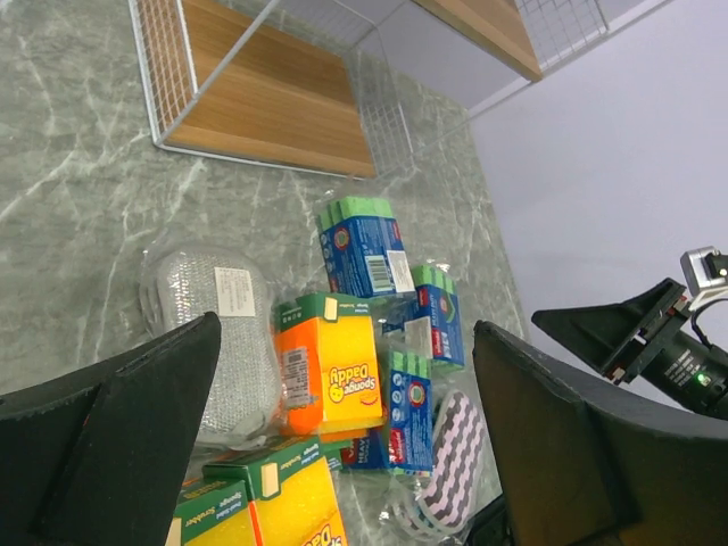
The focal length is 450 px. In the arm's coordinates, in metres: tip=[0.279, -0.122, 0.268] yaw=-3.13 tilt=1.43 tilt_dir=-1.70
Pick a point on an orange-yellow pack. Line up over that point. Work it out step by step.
Orange-yellow pack: at (324, 330)
Where the gripper would land: (100, 418)
Error right in the picture ≈ 0.144 m
Error up in the picture ≈ 0.088 m
Picture right, in the arm's axes = (cos(yaw), sin(yaw)) = (cos(-3.13), sin(-3.13)) = (-1.000, -0.012)
Picture up, in the arm's axes = (-sin(yaw), cos(yaw)) = (0.012, -1.000)
Move = error right × picture right + error up × picture up = 0.144 × (-1.000, -0.012) + 0.088 × (0.012, -1.000) = (-0.143, -0.090) m
Target = tip + move = (0.279, -0.122) + (-0.143, -0.090) = (0.136, -0.212) m
Distance to move = √((-0.143)² + (-0.090)²) = 0.169 m
Lined up already (within 0.02 m)? 0.169 ≥ 0.02, so no
